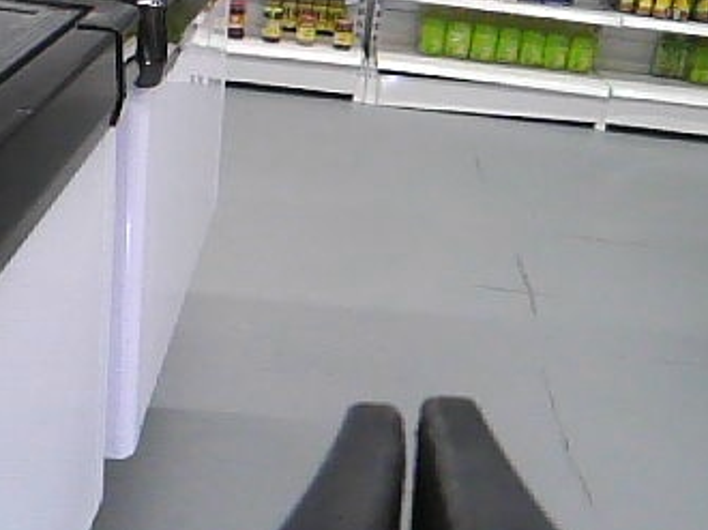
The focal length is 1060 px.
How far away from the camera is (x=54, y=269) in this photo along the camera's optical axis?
2.640 ft

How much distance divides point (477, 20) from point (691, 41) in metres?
0.851

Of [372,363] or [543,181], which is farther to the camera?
[543,181]

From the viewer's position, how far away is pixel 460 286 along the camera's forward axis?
249.9 centimetres

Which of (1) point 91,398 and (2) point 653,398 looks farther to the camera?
(2) point 653,398

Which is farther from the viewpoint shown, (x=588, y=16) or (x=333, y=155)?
(x=588, y=16)

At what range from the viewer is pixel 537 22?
3957mm

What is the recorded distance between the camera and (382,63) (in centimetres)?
390.3

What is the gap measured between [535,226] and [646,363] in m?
0.761

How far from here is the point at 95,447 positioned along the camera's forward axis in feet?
3.491

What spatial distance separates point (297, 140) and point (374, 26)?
0.859 m

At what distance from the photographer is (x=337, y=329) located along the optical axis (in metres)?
2.230

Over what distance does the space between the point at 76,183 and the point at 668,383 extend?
5.348ft

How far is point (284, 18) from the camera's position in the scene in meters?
3.925

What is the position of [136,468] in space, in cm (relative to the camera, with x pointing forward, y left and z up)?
(172.5, 34.1, -32.0)

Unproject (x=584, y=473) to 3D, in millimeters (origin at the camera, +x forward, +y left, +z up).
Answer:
(1843, -398, -359)

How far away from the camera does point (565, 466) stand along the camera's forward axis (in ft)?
6.096

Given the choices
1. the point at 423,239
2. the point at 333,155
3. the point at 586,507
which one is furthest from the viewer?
the point at 333,155

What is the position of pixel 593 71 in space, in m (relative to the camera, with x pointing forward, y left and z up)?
(4.092, -0.936, 0.757)

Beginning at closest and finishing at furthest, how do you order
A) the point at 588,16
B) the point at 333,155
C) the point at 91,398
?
the point at 91,398, the point at 333,155, the point at 588,16

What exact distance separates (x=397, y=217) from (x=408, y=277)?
1.287ft

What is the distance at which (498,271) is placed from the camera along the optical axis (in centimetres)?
261.0

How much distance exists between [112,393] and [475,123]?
112.73 inches
